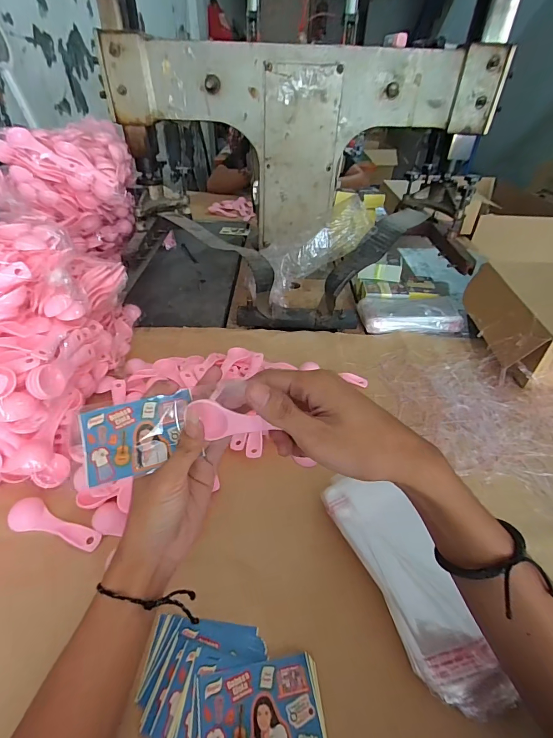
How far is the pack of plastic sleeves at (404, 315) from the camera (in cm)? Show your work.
Edge pixels: (358, 315), (463, 315)
Physical size parallel to the image plane: about 21.4 cm
Size in the image = 463 - 358 = 105 px
Focal length: about 360 px
Distance from the camera = focal length * physical size / size in the image = 360 * 21.4 / 105 = 73.4 cm
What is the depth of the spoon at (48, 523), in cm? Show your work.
Edge pixels: (9, 511), (102, 537)
Physical size parallel to the image plane: about 10.4 cm
Size in the image = sqrt((102 - 9)^2 + (537 - 511)^2) = 97 px
Distance from the camera = focal length * physical size / size in the image = 360 * 10.4 / 97 = 38.6 cm
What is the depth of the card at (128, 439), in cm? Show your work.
Edge pixels: (79, 427), (190, 402)
Physical size parallel to the image plane: about 9.3 cm
Size in the image = sqrt((190 - 79)^2 + (427 - 402)^2) = 114 px
Distance from the camera = focal length * physical size / size in the image = 360 * 9.3 / 114 = 29.4 cm
